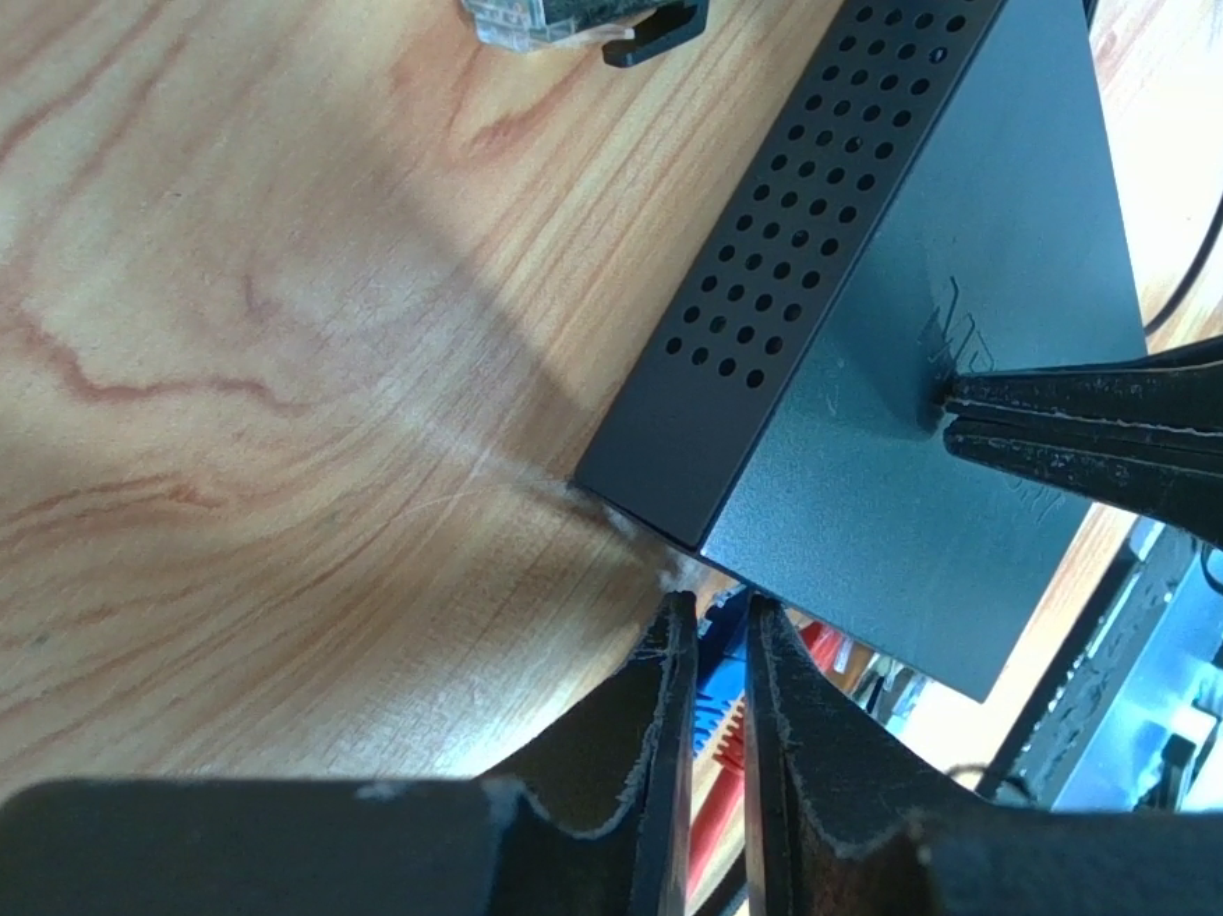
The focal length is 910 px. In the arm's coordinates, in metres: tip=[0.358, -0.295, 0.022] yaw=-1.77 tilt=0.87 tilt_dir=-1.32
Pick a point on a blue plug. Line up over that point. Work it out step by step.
Blue plug: at (723, 683)
Going straight down, the gripper lands at: (722, 623)
Error right in the image ≈ -0.003 m
Error up in the image ≈ -0.009 m
Image right, in the arm's axes = (cos(yaw), sin(yaw)) = (cos(-1.77), sin(-1.77)) = (-0.198, -0.980)
Image up, in the arm's axes = (-sin(yaw), cos(yaw)) = (0.980, -0.198)
Move = error right × image right + error up × image up = -0.003 × (-0.198, -0.980) + (-0.009) × (0.980, -0.198) = (-0.008, 0.005) m
Goal = tip + move = (0.358, -0.295) + (-0.008, 0.005) = (0.350, -0.290) m
Length of the move = √((-0.008)² + 0.005²) = 0.009 m
Lined up before the move (within 0.02 m)? 0.009 < 0.02, so yes
